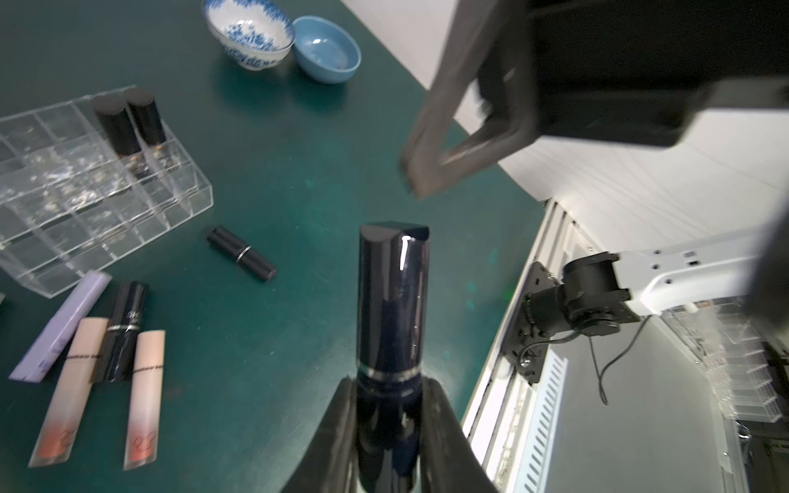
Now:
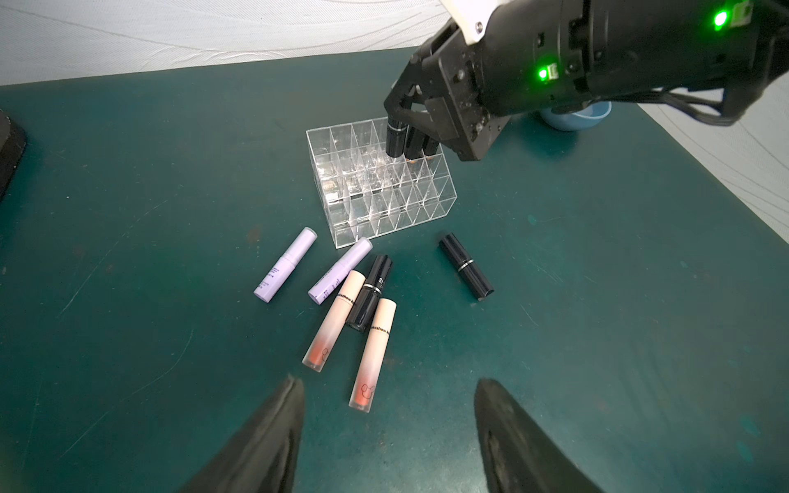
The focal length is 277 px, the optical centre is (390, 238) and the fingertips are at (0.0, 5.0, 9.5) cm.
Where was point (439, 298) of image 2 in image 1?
[222, 299]
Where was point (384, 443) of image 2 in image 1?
[188, 473]
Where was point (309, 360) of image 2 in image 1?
[41, 458]
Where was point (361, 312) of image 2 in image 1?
[111, 363]
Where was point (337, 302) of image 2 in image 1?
[68, 367]
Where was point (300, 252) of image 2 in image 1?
out of view
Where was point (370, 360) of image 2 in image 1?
[141, 408]
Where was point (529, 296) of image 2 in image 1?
[317, 258]
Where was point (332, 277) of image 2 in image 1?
[49, 340]
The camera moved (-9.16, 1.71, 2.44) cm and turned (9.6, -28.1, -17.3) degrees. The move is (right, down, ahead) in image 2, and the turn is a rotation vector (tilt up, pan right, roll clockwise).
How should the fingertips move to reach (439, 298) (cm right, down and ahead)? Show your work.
Match in image 1: (222, 299)
Lens distortion: small
Corrected for the turn = (222, 299) rotated by (-9.6, 28.1, 17.3) degrees = (355, 308)
Disparity in x = 355 - 439 = -84 px
Pixels from centre = 355 - 390 = -35 px
Depth = (focal length * move right - pixels from centre * move ahead) / disparity = (277 * (-9.16) - (-35) * 2.44) / (-84) = (-2537.32 - (-85.4)) / (-84) = -2451.92 / (-84) = 29.2 cm
Right of the camera ≈ 5.2 cm
Down from the camera ≈ 6.0 cm
Offset = (right, down, depth) - fingertips = (5.2, 6.0, 29.2) - (0.0, 5.0, 9.5) = (5.2, 1.0, 19.7) cm
Between the fingers? no
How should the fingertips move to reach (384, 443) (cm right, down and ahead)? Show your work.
Match in image 1: (188, 473)
Lens distortion: small
Corrected for the turn = (188, 473) rotated by (-9.6, 28.1, 17.3) degrees = (282, 443)
Disparity in x = 282 - 384 = -102 px
Pixels from centre = 282 - 390 = -108 px
Depth = (focal length * move right - pixels from centre * move ahead) / disparity = (277 * (-9.16) - (-108) * 2.44) / (-102) = (-2537.32 - (-263.52)) / (-102) = -2273.8 / (-102) = 22.3 cm
Right of the camera ≈ -0.4 cm
Down from the camera ≈ 15.5 cm
Offset = (right, down, depth) - fingertips = (-0.4, 15.5, 22.3) - (0.0, 5.0, 9.5) = (-0.4, 10.5, 12.8) cm
Between the fingers? no
